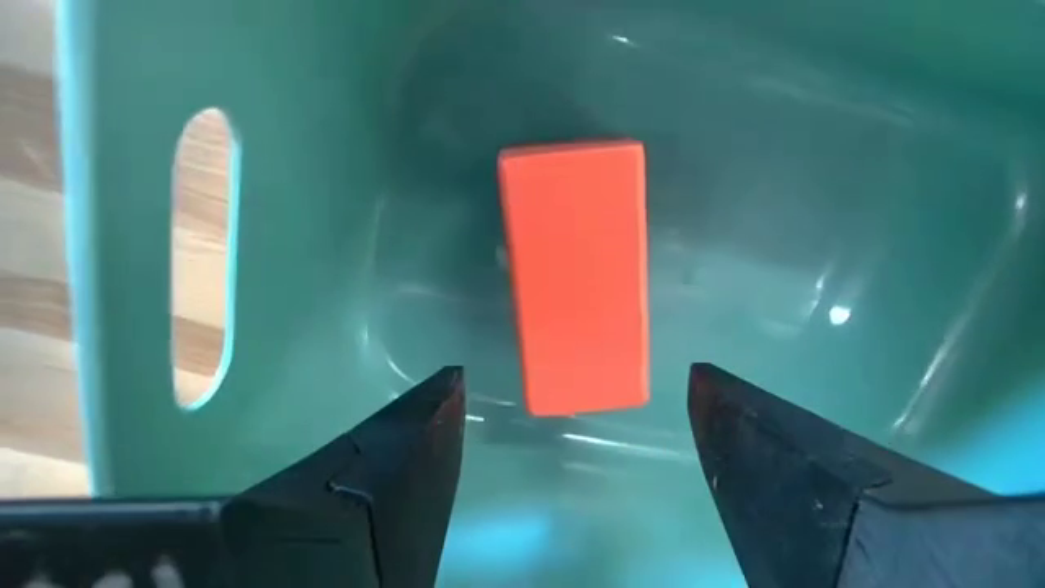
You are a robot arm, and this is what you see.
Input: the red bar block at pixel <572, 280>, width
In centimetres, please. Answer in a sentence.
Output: The real width of the red bar block at pixel <572, 280> is roughly 3.0 cm.
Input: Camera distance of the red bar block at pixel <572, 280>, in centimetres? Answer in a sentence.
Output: Seen from the camera, the red bar block at pixel <572, 280> lies at a depth of 11.6 cm.
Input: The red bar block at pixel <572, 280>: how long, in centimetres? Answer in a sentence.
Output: The length of the red bar block at pixel <572, 280> is about 6.1 cm.
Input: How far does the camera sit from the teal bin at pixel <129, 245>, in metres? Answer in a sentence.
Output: The teal bin at pixel <129, 245> has a depth from the camera of 0.066 m.
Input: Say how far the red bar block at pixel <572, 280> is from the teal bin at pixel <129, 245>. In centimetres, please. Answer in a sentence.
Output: A straight line from the red bar block at pixel <572, 280> to the teal bin at pixel <129, 245> would be 7.8 cm long.
